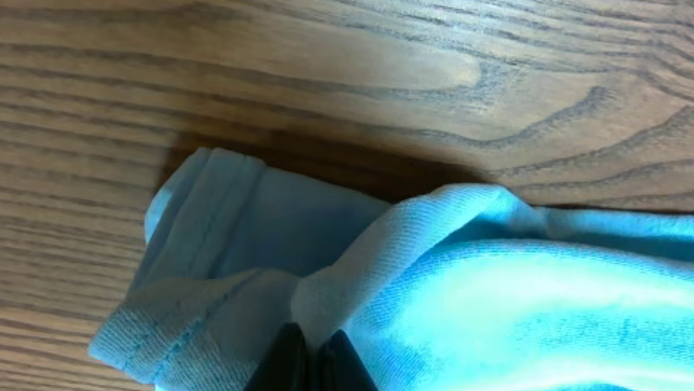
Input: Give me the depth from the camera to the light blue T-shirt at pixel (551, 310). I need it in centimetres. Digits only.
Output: 17.1
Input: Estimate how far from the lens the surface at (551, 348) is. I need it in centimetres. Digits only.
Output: 17.6
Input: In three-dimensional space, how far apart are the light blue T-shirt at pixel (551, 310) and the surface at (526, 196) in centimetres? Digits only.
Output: 4.1
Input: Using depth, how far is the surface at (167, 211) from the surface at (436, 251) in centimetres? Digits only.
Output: 8.2
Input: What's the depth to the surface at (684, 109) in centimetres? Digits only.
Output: 15.4
